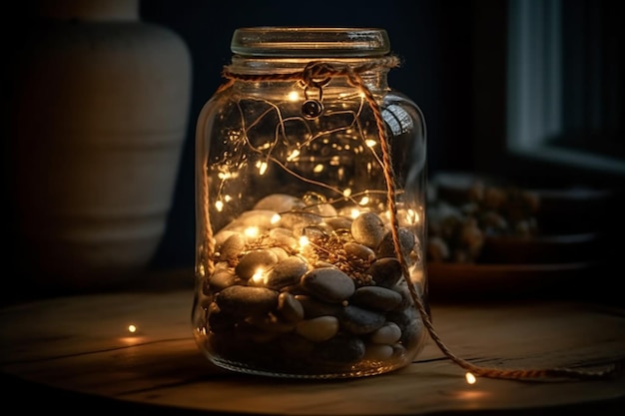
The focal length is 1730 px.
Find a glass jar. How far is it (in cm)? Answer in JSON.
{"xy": [310, 209], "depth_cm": 95.4}
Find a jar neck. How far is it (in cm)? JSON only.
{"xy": [298, 65], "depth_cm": 88.5}
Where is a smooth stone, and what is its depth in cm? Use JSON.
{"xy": [247, 300], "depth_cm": 85.2}
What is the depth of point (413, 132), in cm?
94.2
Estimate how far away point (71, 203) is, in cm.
109.0
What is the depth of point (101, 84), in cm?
107.2
